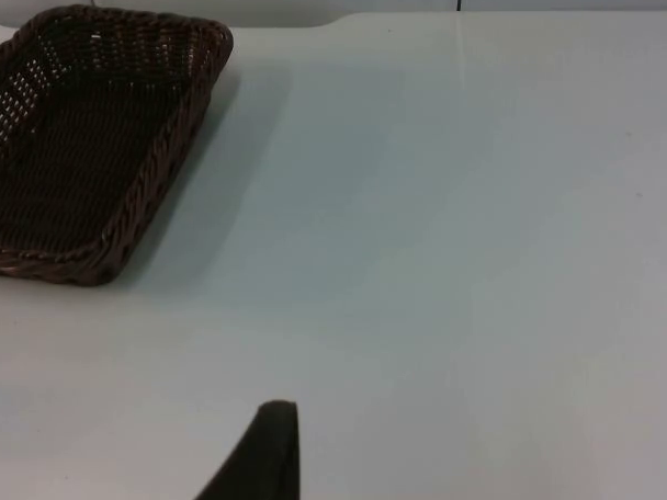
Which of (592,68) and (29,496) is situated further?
(592,68)

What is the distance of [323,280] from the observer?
489 millimetres

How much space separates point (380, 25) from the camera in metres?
0.71

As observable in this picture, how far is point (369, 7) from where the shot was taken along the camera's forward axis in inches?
28.87

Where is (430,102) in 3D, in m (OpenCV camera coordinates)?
(0.089, -0.136, 0.623)

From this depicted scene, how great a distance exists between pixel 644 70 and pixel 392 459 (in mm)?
462

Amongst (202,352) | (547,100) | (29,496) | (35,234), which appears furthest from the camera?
(547,100)

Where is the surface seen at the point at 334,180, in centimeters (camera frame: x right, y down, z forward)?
(0.0, -5.8, 55.9)

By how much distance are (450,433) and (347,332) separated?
97mm

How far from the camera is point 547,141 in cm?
58.2

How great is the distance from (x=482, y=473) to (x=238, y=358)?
171 millimetres

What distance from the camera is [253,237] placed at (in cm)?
51.8

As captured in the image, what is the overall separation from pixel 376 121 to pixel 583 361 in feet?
0.93

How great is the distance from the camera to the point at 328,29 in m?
0.71

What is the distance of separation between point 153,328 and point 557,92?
42.0 centimetres

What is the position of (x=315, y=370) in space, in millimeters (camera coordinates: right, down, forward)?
(-12, 80, 439)

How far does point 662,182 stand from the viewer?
21.45 inches

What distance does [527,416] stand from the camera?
0.41 metres

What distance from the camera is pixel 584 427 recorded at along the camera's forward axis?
0.41 meters

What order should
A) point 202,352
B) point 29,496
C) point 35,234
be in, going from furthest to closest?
point 35,234
point 202,352
point 29,496

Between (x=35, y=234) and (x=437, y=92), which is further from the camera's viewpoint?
(x=437, y=92)

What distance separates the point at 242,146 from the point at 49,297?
0.678ft

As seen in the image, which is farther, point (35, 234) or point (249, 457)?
point (35, 234)
